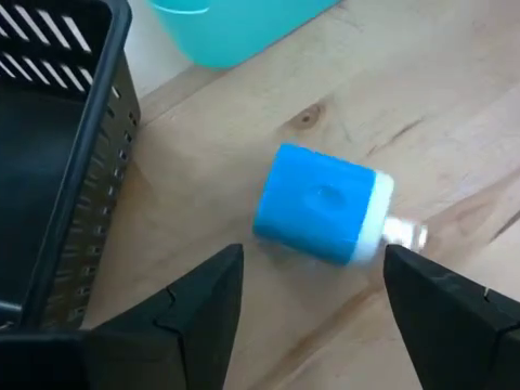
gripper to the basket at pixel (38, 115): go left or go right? Left, as far as I can tell.
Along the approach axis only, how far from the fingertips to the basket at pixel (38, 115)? Approximately 0.091 m.
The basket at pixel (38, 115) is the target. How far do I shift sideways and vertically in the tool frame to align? The gripper should go 0.140 m to the left and 0.035 m up.
